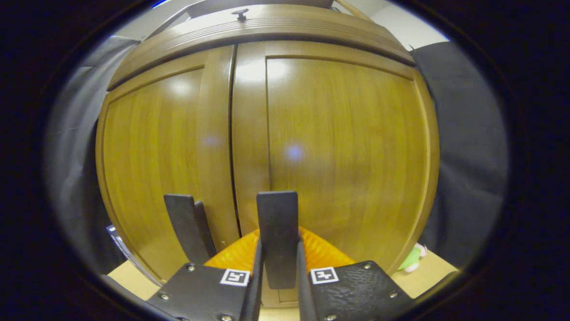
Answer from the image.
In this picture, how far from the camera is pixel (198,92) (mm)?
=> 129 mm
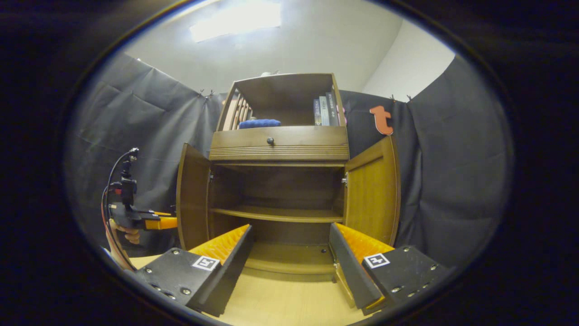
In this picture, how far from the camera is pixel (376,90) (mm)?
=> 1662 mm
